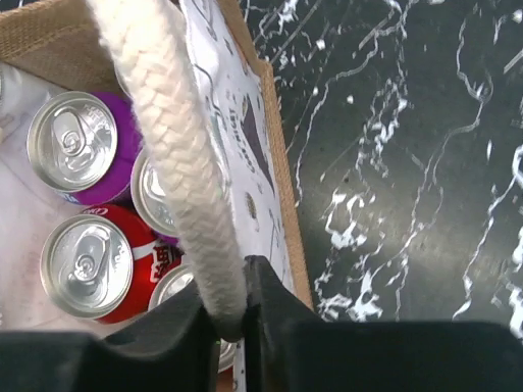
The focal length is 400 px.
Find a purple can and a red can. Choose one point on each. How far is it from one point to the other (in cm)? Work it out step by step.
Purple can: at (84, 135), depth ≈ 20.7 cm
Red can: at (106, 260), depth ≈ 20.2 cm
Offset across the image ≈ 6.6 cm
Depth offset = 20.7 - 20.2 = 0.5 cm
Straight-line distance = sqrt(offset across the image^2 + depth offset^2) = sqrt(6.6^2 + 0.5^2) = 6.6 cm
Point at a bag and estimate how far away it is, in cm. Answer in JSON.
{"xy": [24, 46], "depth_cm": 19.2}
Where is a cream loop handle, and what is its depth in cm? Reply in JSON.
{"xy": [126, 0], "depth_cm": 5.6}
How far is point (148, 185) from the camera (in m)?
0.193
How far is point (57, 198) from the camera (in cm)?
24.2
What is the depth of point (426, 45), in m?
0.287
